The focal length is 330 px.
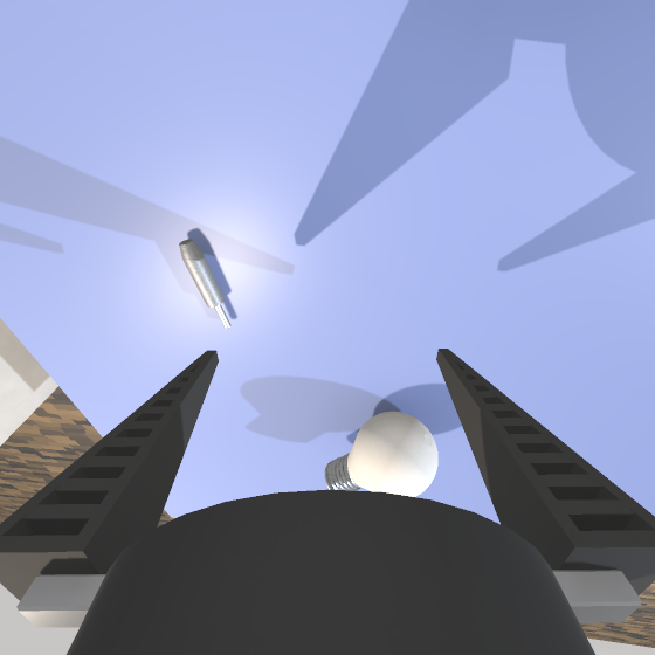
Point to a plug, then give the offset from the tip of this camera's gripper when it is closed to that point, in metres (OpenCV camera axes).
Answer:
(204,277), offset (-0.064, -0.037, 0.027)

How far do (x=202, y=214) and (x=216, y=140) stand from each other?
0.113ft

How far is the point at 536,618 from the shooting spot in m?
0.038

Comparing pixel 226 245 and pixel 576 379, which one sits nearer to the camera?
pixel 226 245

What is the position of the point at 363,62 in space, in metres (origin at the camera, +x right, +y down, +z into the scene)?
(0.012, -0.092, 0.114)

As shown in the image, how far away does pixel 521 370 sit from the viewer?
0.194m

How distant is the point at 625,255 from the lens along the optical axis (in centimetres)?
14.4

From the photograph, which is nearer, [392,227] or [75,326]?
[392,227]

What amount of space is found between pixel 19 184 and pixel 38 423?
2.310 m

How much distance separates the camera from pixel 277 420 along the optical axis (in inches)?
10.19

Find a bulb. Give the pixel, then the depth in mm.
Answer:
(387, 457), 193 mm

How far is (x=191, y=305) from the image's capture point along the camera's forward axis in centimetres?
19.4

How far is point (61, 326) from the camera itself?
0.220m

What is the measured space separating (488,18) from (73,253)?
213mm

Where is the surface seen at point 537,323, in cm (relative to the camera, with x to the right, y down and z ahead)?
(11.0, -0.2, 17.2)

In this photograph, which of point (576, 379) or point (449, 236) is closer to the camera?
point (449, 236)

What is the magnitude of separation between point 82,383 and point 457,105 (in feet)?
1.002

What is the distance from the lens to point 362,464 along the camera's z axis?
204 millimetres

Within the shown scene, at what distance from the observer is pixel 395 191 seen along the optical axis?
13.9 centimetres
